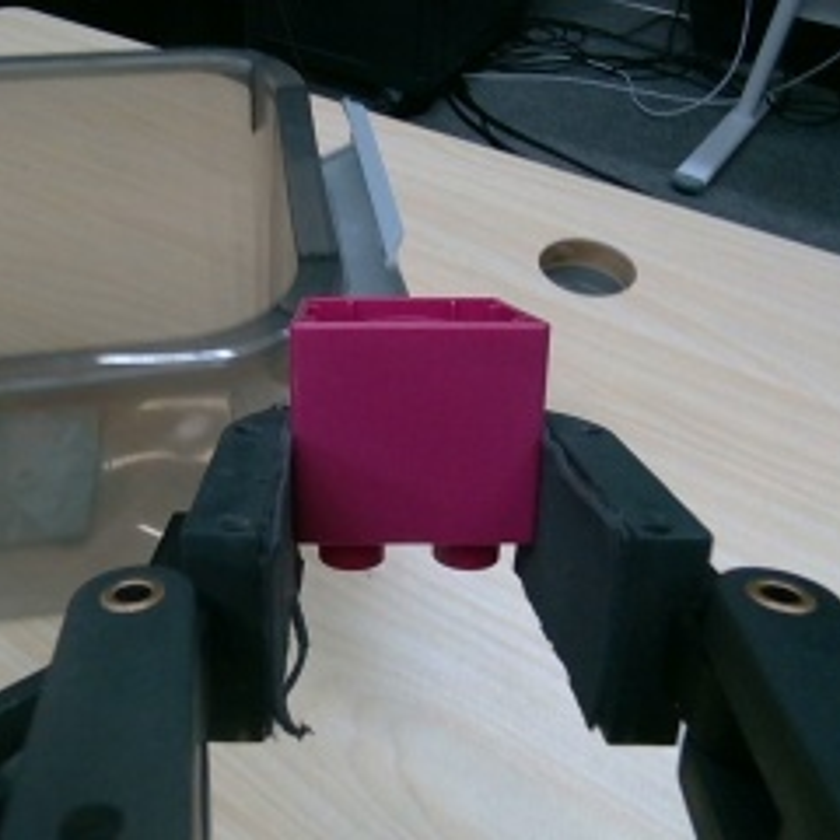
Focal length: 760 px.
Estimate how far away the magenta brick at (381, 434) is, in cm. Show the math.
Actual span ~ 3.1 cm
Endpoints: (292, 434), (544, 434)
Apparent span = 544 - 292 = 252 px
Depth = focal length * actual span / apparent span = 760 * 3.1 / 252 = 9.3 cm
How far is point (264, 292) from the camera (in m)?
0.312
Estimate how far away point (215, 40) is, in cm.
173.4
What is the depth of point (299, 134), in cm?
22.8
